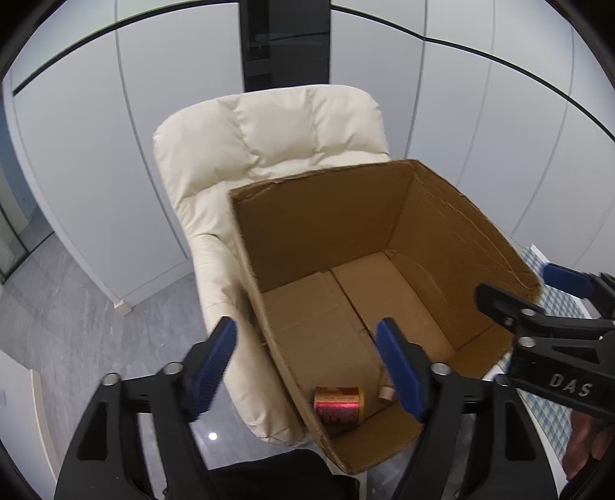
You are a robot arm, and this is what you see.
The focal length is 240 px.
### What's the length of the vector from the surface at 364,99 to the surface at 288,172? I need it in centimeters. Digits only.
26.2

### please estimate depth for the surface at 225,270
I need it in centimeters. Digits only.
32.9

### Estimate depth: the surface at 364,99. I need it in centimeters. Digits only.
44.8

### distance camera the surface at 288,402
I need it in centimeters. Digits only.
24.5

